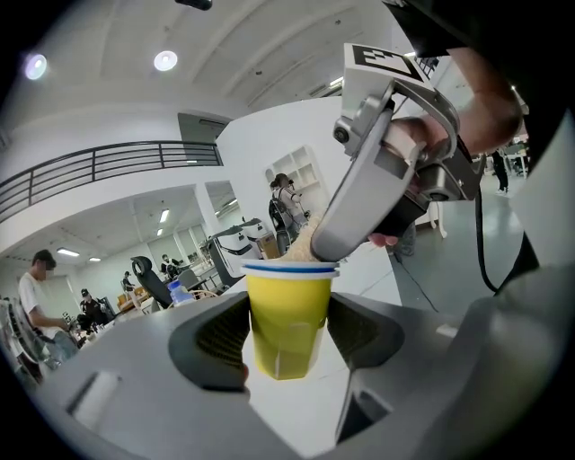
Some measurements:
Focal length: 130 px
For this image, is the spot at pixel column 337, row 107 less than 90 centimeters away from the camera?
nope
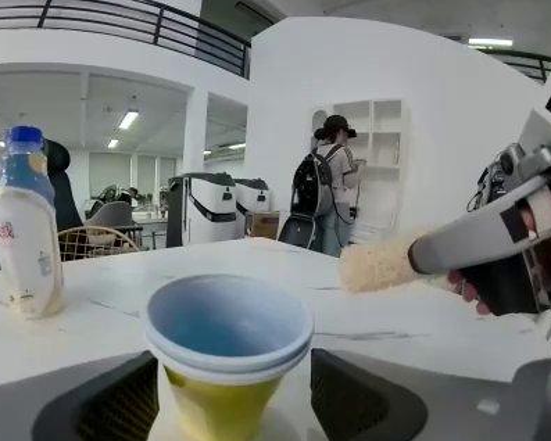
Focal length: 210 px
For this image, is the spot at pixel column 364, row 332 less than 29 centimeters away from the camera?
yep
